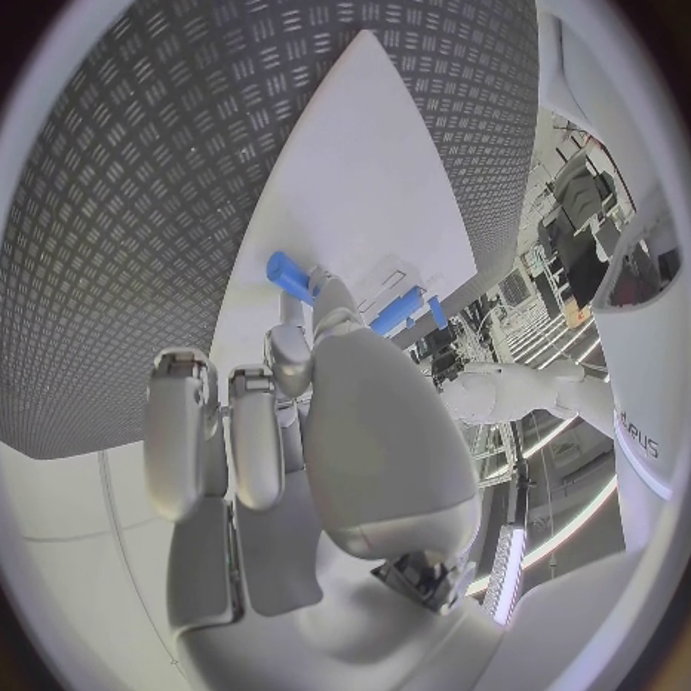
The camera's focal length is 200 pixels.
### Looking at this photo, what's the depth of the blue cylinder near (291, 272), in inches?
4.2 in

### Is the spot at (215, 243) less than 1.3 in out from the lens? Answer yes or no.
no

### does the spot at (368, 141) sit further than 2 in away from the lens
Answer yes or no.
yes

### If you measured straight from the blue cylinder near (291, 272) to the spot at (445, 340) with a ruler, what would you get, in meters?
1.934 m

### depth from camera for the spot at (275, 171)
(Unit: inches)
2.6 in

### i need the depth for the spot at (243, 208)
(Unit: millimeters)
76 mm

